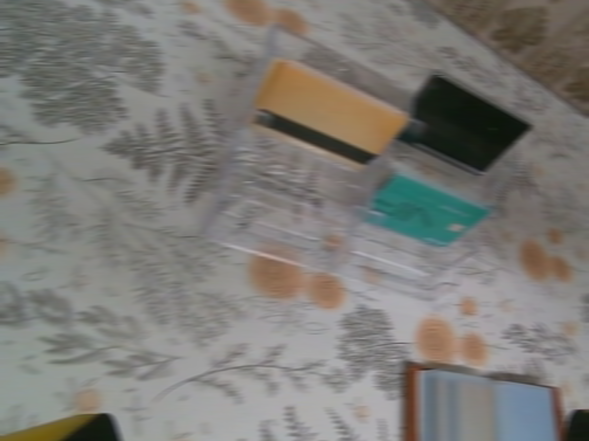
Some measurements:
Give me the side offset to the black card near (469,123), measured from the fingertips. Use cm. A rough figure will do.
9 centimetres right
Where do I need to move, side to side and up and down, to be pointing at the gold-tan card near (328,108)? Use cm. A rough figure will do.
0 centimetres left and 4 centimetres up
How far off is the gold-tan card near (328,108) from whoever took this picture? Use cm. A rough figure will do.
28 centimetres
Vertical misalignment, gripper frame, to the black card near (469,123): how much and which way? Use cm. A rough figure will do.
2 centimetres up
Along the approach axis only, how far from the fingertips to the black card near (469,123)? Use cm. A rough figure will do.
26 centimetres
